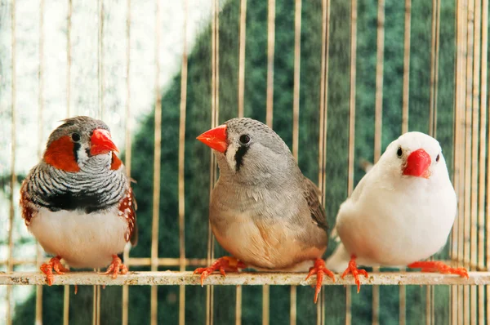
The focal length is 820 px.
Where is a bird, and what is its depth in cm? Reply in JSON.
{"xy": [263, 204], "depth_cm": 34.0}
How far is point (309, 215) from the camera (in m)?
0.353
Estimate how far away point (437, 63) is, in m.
0.397
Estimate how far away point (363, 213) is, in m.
0.345
